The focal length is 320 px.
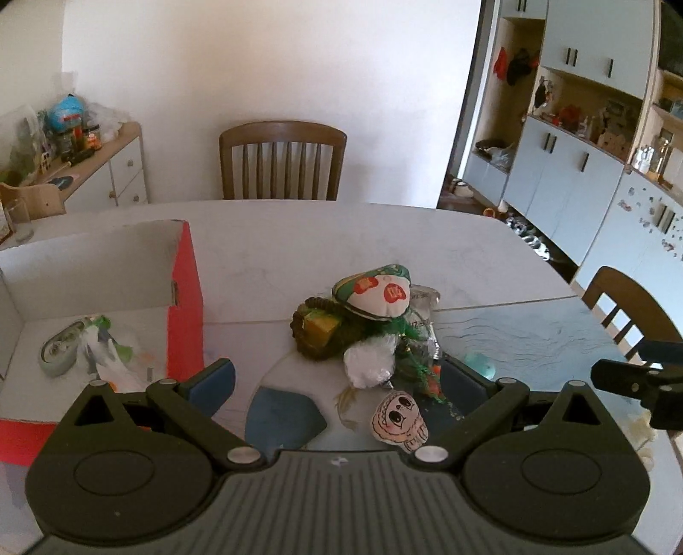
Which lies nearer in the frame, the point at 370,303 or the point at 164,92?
the point at 370,303

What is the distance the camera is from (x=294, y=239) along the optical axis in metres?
0.422

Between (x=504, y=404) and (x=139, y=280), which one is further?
(x=139, y=280)

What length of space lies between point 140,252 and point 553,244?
233.4 centimetres

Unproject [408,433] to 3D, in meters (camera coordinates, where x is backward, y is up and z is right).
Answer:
(-0.215, -0.104, 0.050)

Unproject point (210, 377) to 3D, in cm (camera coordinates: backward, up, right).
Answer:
(-10.6, -3.1, -4.6)

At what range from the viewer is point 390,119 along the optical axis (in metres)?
0.932

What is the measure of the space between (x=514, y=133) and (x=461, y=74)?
170.0 centimetres

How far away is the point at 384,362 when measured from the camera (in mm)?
256

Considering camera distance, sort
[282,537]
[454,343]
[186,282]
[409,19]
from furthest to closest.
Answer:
[409,19] → [454,343] → [186,282] → [282,537]

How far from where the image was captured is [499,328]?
0.337m

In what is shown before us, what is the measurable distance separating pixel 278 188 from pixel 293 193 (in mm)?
53

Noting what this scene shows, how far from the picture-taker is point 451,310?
355mm

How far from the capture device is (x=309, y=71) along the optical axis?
2.634 feet

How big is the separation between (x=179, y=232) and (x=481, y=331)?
326 mm

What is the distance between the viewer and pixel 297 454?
2.40 inches

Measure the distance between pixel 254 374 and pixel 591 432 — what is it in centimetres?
25.1

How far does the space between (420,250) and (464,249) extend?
8.0 cm

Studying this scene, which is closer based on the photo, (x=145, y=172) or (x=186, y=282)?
(x=186, y=282)

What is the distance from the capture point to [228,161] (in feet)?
2.954

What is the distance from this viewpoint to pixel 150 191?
958 millimetres

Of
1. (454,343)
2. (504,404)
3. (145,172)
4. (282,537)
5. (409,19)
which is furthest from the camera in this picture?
(145,172)

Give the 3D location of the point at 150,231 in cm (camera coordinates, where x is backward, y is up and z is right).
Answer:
(-25.9, 5.4, -17.5)
